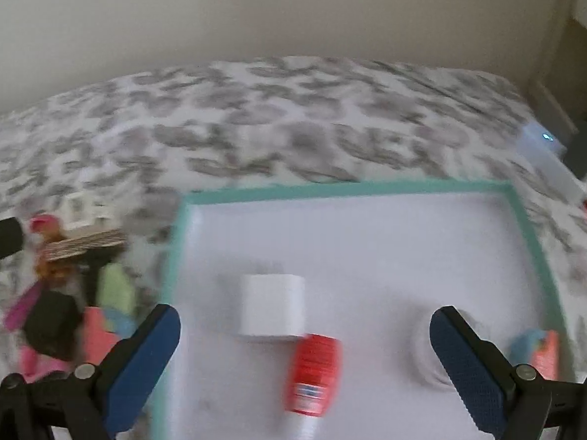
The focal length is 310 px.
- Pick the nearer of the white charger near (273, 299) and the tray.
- the white charger
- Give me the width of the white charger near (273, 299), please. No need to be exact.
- 40 mm
